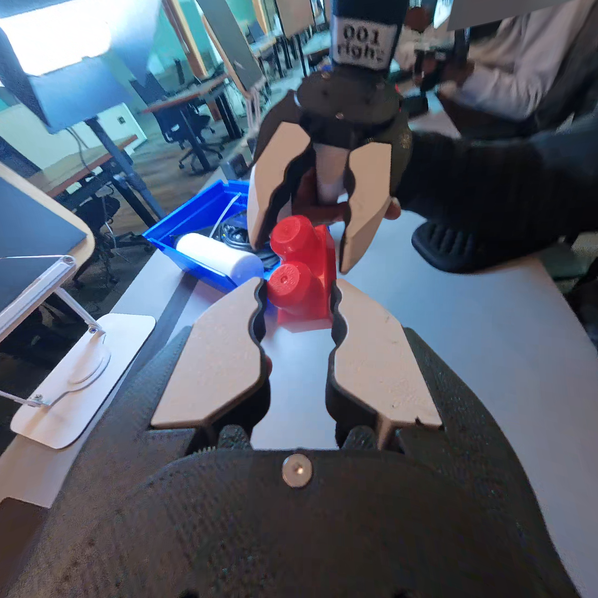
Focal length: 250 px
The table at pixel (437, 323) is how far from the camera? Looks like 321 mm.
The surface at (186, 39) is how far from the camera? Looks like 4023 mm.
The surface at (498, 36) is how far from the camera? Looks like 742 mm.
The surface at (236, 111) is how far from the camera? Looks like 4553 mm.
